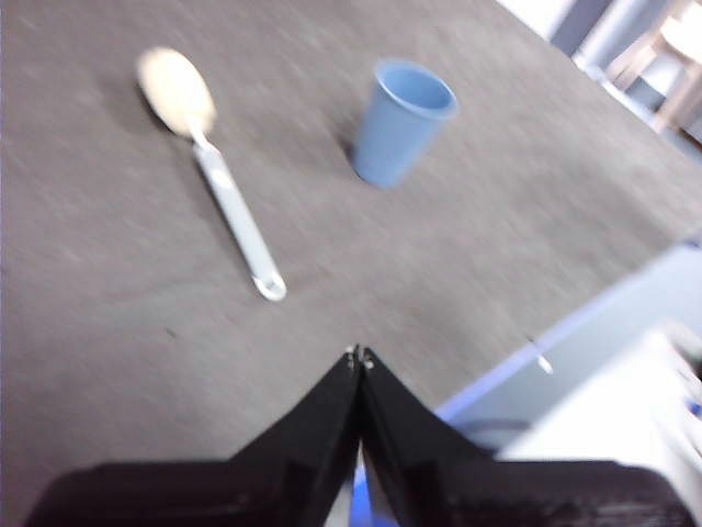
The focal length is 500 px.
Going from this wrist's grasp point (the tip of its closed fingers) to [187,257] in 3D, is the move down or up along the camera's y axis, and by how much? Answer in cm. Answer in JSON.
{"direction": "up", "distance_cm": 3.2}

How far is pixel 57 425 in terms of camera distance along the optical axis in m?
0.289

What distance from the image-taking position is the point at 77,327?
0.327m

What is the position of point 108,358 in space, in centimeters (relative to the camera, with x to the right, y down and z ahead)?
(-16.2, 6.1, 32.2)

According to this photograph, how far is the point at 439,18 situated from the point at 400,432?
901mm

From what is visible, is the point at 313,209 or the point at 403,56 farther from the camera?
the point at 403,56

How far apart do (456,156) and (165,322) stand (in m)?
0.408

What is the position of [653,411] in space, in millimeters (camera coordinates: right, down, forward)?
(273, 136, 464)

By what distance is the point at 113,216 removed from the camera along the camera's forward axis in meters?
0.388

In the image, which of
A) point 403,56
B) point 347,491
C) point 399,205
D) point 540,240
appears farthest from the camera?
point 403,56

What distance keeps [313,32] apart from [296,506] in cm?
71.2

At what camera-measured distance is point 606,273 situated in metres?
0.572

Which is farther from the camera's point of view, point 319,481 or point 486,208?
point 486,208

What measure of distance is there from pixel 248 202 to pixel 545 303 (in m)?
0.309

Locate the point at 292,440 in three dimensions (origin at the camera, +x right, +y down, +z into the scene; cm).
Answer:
(-1.1, 3.0, 8.4)

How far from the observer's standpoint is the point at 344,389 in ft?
0.344

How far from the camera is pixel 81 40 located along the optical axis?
1.674ft

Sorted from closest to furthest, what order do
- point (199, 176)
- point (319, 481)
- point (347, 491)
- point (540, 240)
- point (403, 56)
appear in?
point (319, 481), point (347, 491), point (199, 176), point (540, 240), point (403, 56)

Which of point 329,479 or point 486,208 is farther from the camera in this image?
point 486,208

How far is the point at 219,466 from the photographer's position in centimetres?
5.7

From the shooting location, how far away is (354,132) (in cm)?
57.2

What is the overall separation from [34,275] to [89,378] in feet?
0.285

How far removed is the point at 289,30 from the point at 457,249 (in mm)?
386

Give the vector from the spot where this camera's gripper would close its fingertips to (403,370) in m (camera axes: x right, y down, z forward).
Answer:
(0.035, 0.058, 0.264)

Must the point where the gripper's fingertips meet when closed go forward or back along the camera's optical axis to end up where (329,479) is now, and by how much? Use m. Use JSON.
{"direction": "back", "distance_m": 0.047}

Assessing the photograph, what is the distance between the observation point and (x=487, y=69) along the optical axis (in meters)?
0.798

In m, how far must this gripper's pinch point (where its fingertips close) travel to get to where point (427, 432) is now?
0.047
